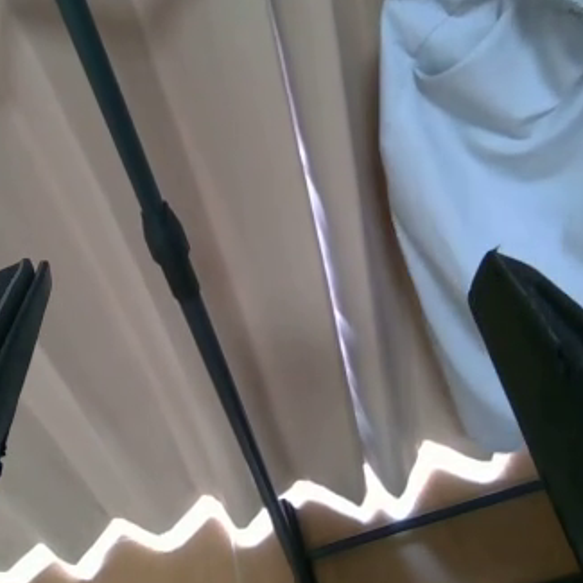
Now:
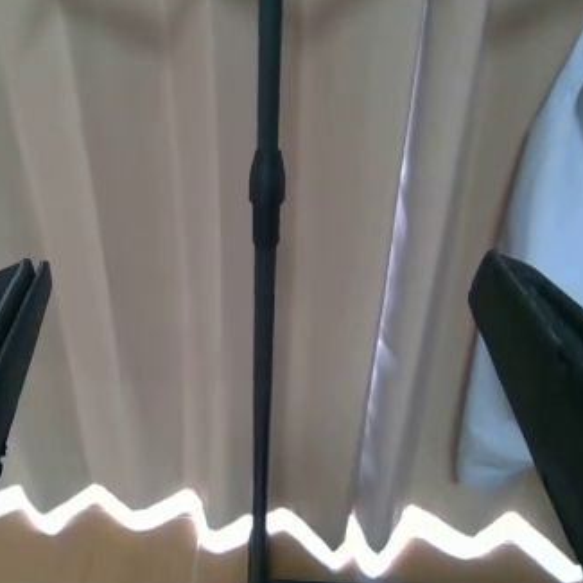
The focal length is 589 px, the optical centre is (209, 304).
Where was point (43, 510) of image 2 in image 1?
[73, 561]
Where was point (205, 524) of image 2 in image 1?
[232, 524]
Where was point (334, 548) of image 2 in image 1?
[359, 502]
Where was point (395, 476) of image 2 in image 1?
[391, 423]
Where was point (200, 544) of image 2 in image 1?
[233, 543]
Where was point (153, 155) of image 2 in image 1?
[42, 218]
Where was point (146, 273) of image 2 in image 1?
[83, 328]
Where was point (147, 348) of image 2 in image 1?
[113, 393]
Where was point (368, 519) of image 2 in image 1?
[380, 469]
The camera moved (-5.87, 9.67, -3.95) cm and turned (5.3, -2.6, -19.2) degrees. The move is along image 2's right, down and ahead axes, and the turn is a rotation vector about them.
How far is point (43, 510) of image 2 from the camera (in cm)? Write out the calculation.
Match in image 1: (73, 561)
Lens distortion: small
Corrected for the turn = (73, 561) rotated by (-5.3, 2.6, 19.2) degrees = (7, 566)
Disparity in y = 566 − 510 = 56 px
Pixels from centre = 566 − 304 = 262 px
Depth = (focal length × move down − pixels from centre × move ahead) / disparity = (589 × 9.67 − 262 × (-3.95)) / 56 = (5695.63 − (-1034.9)) / 56 = 6730.53 / 56 = 120.2 cm
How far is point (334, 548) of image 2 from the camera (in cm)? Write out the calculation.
Match in image 1: (359, 502)
Lens distortion: small
Corrected for the turn = (359, 502) rotated by (-5.3, 2.6, 19.2) degrees = (307, 612)
Disparity in y = 612 − 548 = 64 px
Pixels from centre = 612 − 304 = 308 px
Depth = (focal length × move down − pixels from centre × move ahead) / disparity = (589 × 9.67 − 308 × (-3.95)) / 64 = (5695.63 − (-1216.6)) / 64 = 6912.23 / 64 = 108.0 cm
